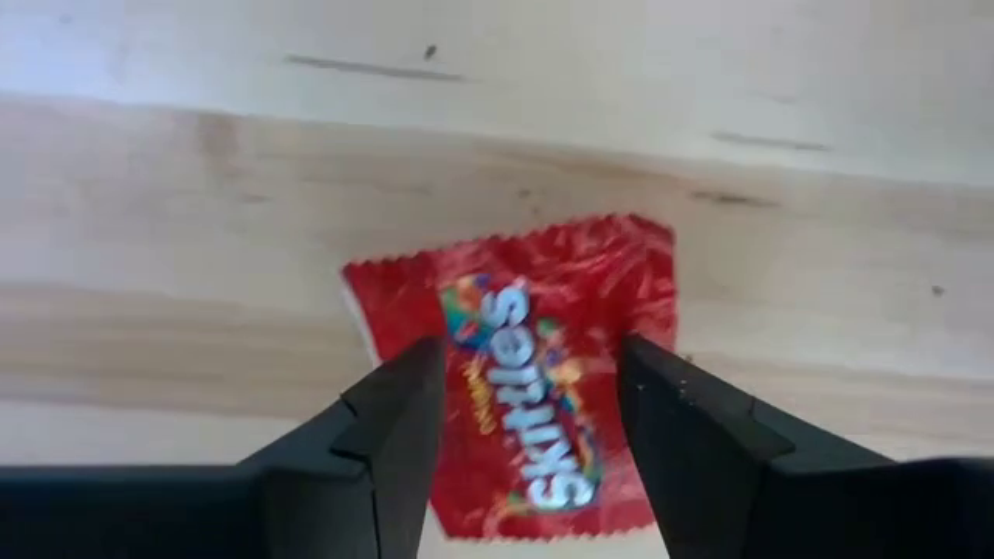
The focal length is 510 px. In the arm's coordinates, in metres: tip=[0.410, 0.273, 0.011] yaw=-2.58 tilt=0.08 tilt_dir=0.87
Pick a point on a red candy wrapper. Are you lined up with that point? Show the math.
Red candy wrapper: pixel (533, 300)
Spot straight below the gripper: (543, 363)
Error right in the image: about -0.002 m
Error up in the image: about 0.015 m
Image right, in the arm's axes = (cos(yaw), sin(yaw)) = (cos(-2.58), sin(-2.58)) = (-0.846, -0.533)
Image up, in the arm's axes = (-sin(yaw), cos(yaw)) = (0.533, -0.846)
Move = error right * image right + error up * image up = -0.002 * (-0.846, -0.533) + 0.015 * (0.533, -0.846) = (0.010, -0.012) m
New position = tip + move = (0.410, 0.273) + (0.010, -0.012) = (0.420, 0.261) m
Length of the move = sqrt(0.010^2 + (-0.012)^2) = 0.016 m
Lined up (within 0.02 m)? 0.016 < 0.02, so yes
